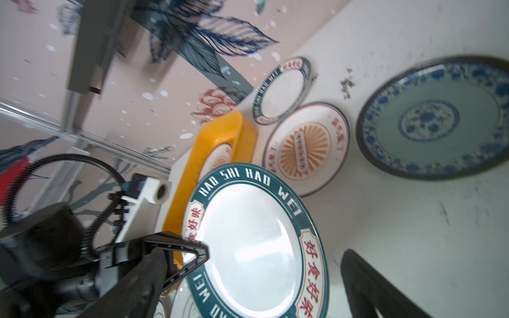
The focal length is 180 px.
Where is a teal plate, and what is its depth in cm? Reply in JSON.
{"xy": [433, 122], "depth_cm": 21.4}
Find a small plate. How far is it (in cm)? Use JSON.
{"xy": [283, 89], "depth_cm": 45.6}
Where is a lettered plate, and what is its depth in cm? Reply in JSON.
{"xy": [264, 275], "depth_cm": 18.6}
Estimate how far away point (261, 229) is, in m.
0.19
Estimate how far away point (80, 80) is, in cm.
39.1
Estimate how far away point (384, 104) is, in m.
0.26
